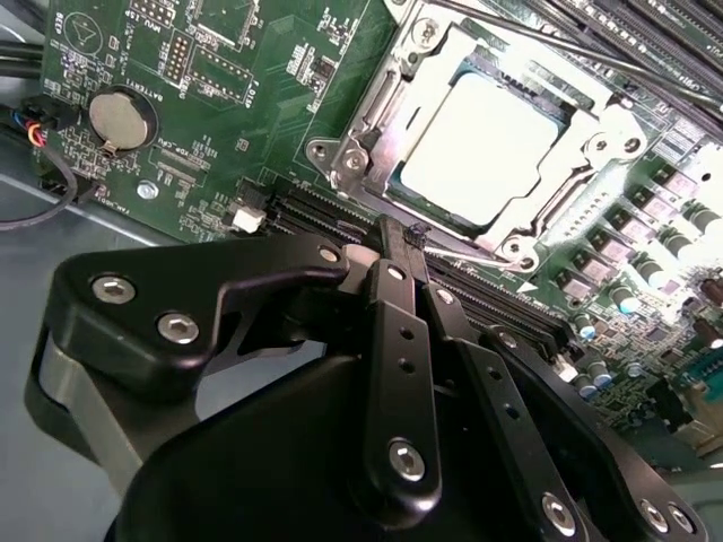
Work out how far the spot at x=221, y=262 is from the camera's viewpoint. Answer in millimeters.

89 mm.

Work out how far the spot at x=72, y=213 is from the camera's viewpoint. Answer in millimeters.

171 mm.

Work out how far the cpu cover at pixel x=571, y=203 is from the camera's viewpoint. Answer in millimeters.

166 mm.

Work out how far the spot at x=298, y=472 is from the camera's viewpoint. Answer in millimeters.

63 mm.

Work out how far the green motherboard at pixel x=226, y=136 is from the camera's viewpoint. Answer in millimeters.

160 mm.

